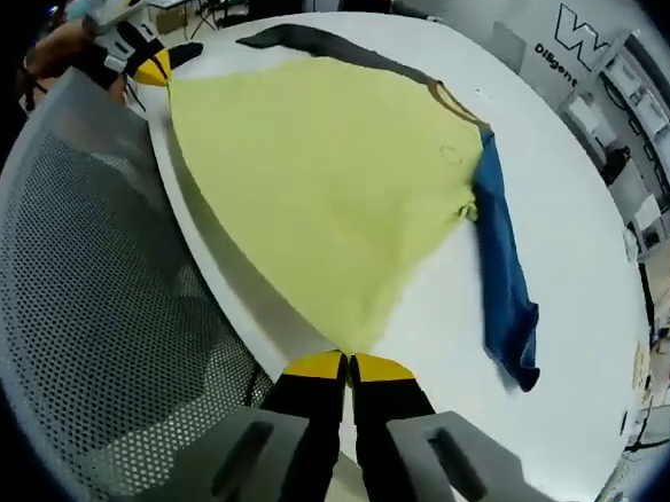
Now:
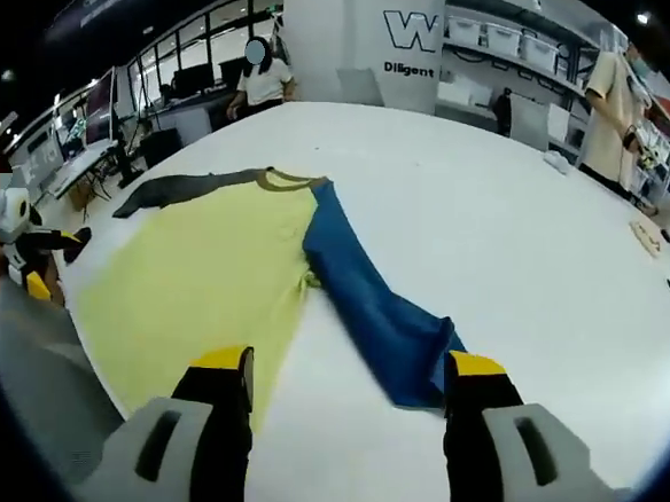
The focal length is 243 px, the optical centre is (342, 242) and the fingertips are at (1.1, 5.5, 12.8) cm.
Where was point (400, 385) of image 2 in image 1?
[496, 337]
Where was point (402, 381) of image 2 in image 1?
[499, 337]
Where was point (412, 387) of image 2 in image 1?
[503, 347]
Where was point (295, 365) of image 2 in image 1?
[427, 279]
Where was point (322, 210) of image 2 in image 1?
[487, 156]
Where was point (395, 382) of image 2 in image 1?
[495, 333]
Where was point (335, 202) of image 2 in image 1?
[495, 155]
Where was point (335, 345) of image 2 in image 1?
[467, 277]
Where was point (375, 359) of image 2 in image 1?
[491, 304]
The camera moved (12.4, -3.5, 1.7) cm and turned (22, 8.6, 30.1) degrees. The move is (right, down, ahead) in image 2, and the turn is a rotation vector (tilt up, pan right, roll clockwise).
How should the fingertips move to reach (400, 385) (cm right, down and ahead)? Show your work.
In image 1: (496, 337)
Lens distortion: too large to triangulate
Estimated depth: about 16.8 cm
Right of the camera: about 4.7 cm
Down from the camera: about 11.6 cm
Offset = (right, down, depth) - fingertips = (4.7, 11.6, 16.8) - (1.1, 5.5, 12.8) = (3.6, 6.1, 4.0) cm
Would the fingertips close on that exact spot? no
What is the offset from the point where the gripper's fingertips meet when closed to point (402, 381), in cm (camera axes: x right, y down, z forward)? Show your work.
In image 1: (499, 337)
Lens distortion: too large to triangulate
Estimated depth: about 17.0 cm
Right of the camera: about 4.8 cm
Down from the camera: about 11.2 cm
Offset = (right, down, depth) - fingertips = (4.8, 11.2, 17.0) - (1.1, 5.5, 12.8) = (3.7, 5.7, 4.2) cm
Would the fingertips close on that exact spot? no
